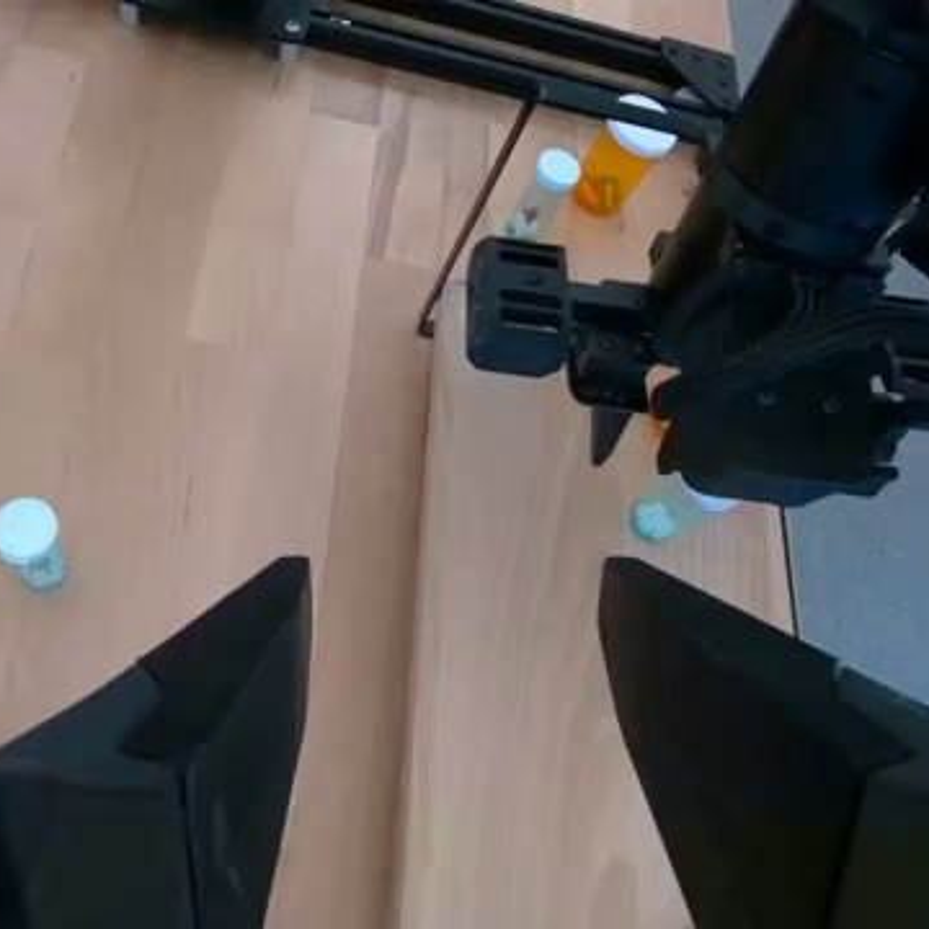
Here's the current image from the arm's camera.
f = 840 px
Operator: If a finger tracing straight across the picture must touch the small bottle at (24, 519) before the smaller bottle at (667, 512), does it start from the left or right?
[A] left
[B] right
Robot: [A]
Operator: A box must be placed so both the smaller bottle at (667, 512) and the small bottle at (24, 519) are to its right in the image. Which one should it sit just beside, the small bottle at (24, 519) or the smaller bottle at (667, 512)?
[A] the small bottle
[B] the smaller bottle
Robot: [A]
